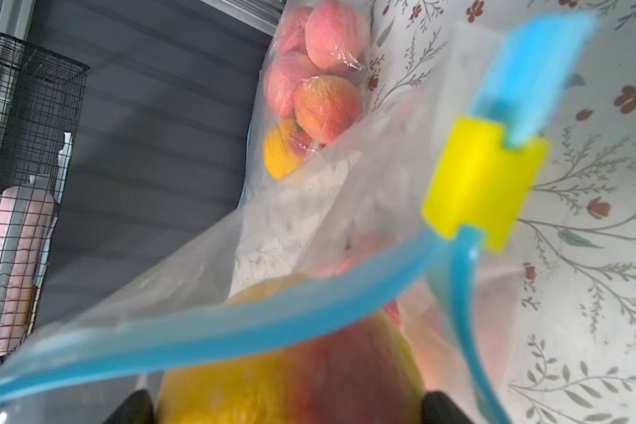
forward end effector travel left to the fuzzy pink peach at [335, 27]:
351 mm
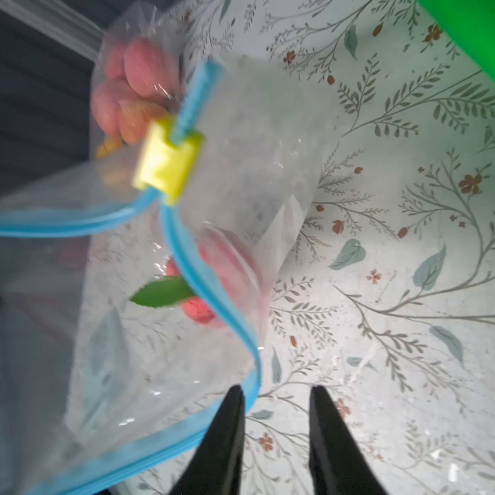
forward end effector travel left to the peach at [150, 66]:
357 mm
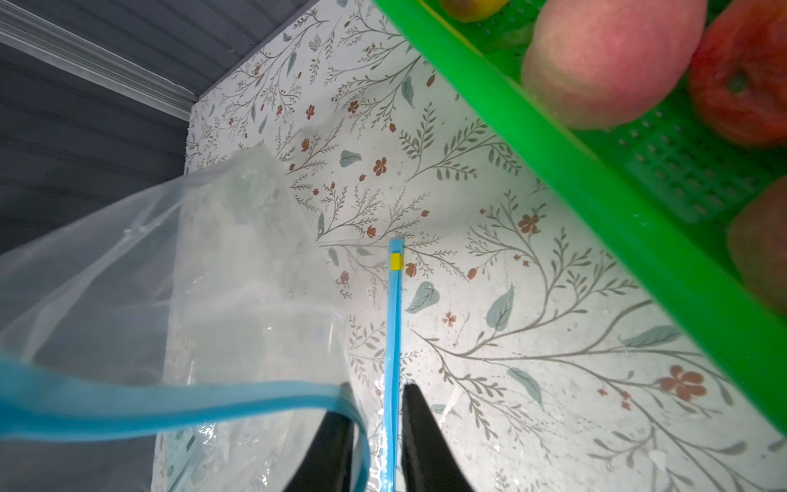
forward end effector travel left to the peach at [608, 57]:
79 mm
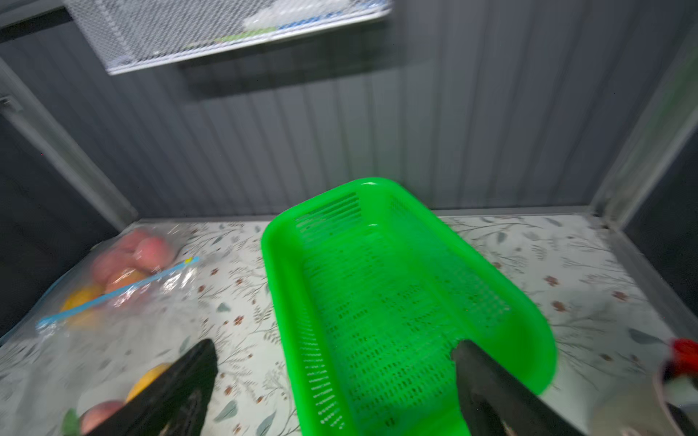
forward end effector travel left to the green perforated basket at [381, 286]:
259 mm
